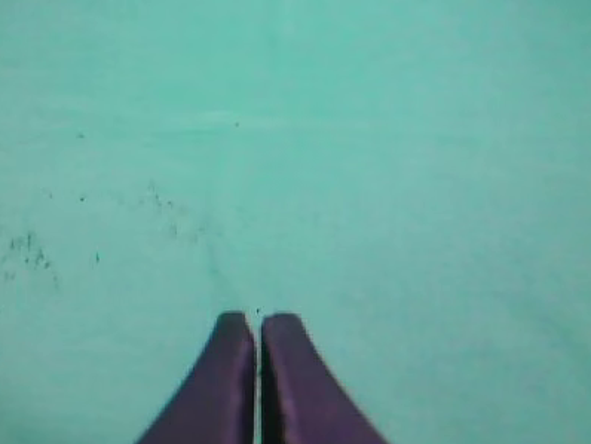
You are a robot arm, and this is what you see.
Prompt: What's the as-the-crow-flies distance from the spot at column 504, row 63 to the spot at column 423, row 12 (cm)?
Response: 7.7 cm

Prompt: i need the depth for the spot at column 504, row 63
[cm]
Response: 43.7 cm

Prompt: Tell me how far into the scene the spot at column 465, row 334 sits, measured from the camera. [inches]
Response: 11.6 in

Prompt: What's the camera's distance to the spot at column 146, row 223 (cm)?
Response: 34.3 cm

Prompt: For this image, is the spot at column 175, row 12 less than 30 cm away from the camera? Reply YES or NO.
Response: NO

